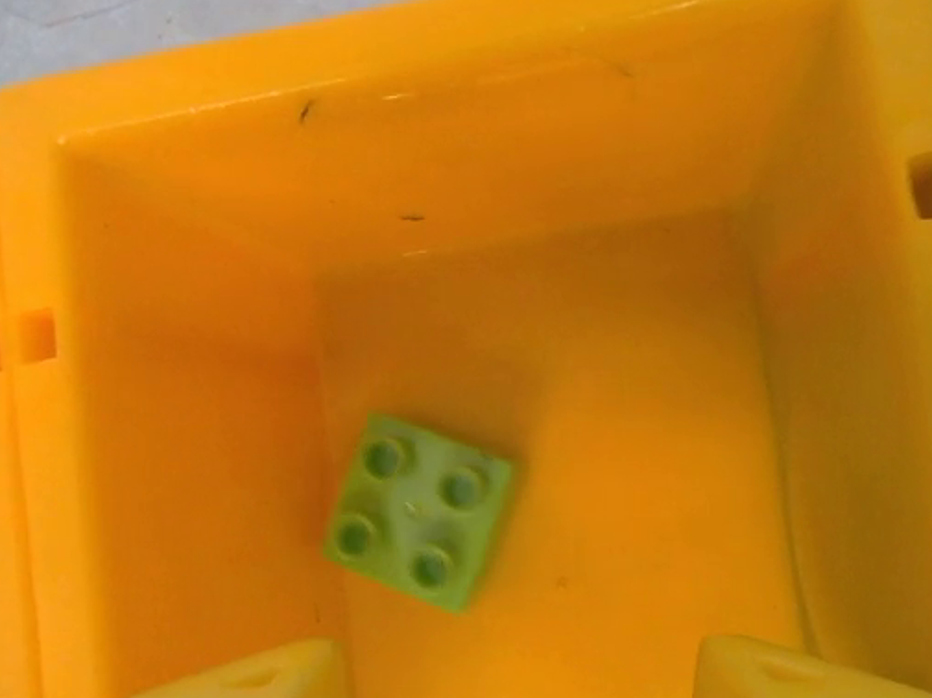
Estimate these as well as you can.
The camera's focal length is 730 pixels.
Width-wise, the green lego comes in at 3.2 cm.
